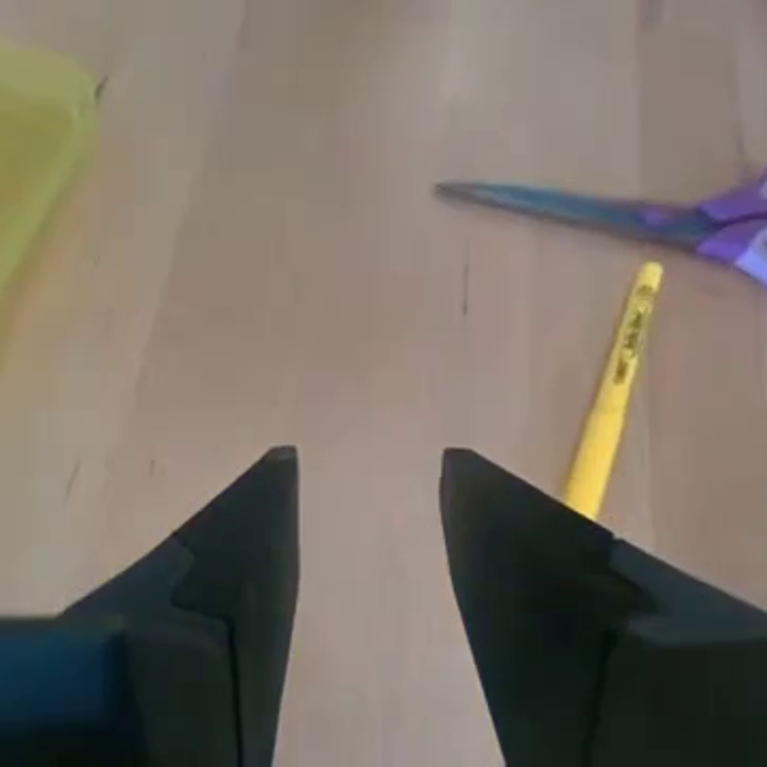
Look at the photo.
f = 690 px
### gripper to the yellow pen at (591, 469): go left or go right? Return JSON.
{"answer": "right"}

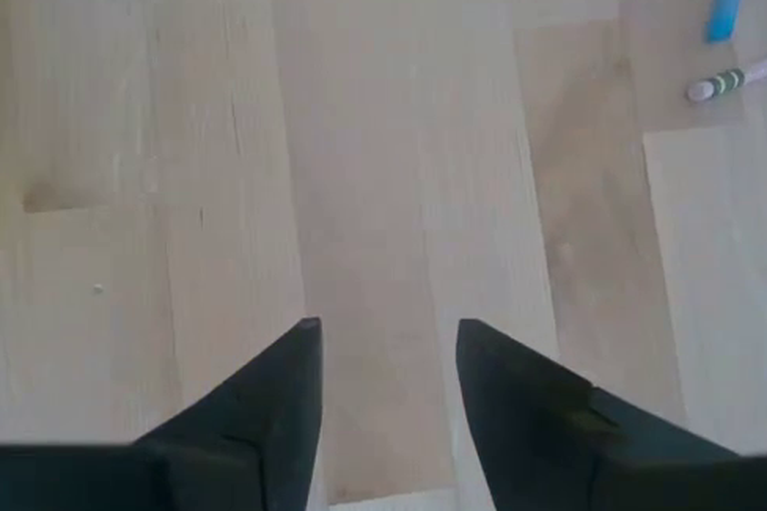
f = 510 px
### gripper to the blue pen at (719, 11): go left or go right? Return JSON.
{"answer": "right"}

